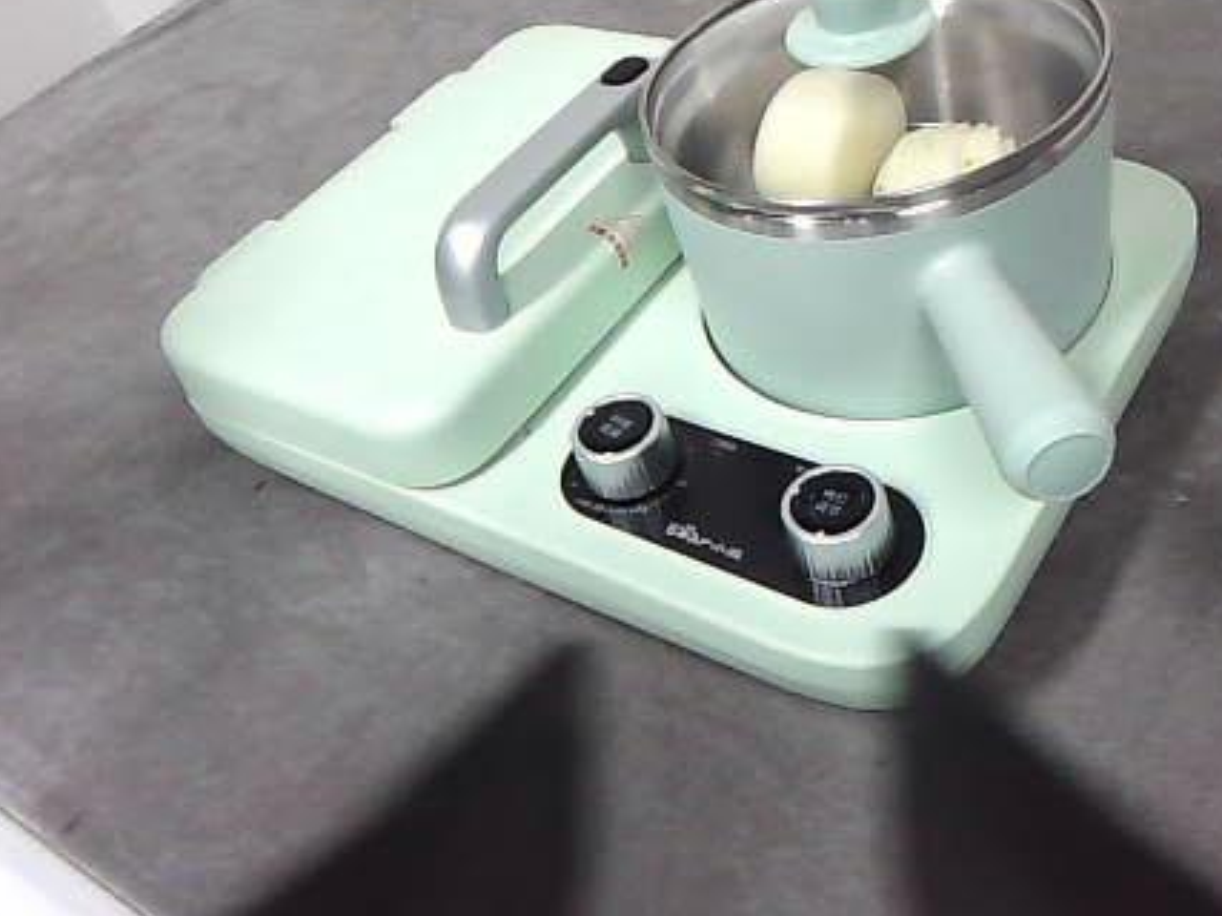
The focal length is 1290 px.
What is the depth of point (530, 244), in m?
0.477
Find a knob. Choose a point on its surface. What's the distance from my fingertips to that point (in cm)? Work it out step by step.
Where the fingertips would meet: pixel (742, 677), depth ≈ 12.3 cm
Knob: pixel (625, 445), depth ≈ 42.8 cm
Ahead = object depth − fingertip depth = 42.8 − 12.3 = 30.5 cm
Right of the fingertips ≈ -3.7 cm
Down from the fingertips ≈ -0.4 cm
Total distance = √(ahead² + right² + down²) = √(30.5² + (-3.7)² + (-0.4)²) = 30.7 cm
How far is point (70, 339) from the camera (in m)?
0.687
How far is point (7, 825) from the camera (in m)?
0.463
